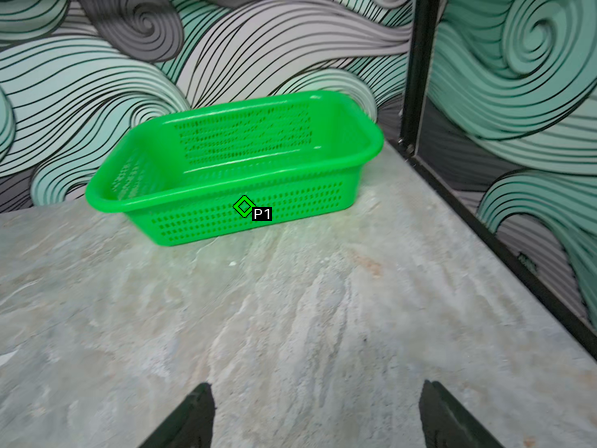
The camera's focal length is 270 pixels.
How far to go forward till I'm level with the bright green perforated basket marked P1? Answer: 10.8 inches
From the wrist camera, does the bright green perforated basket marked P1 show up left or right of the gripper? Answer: left
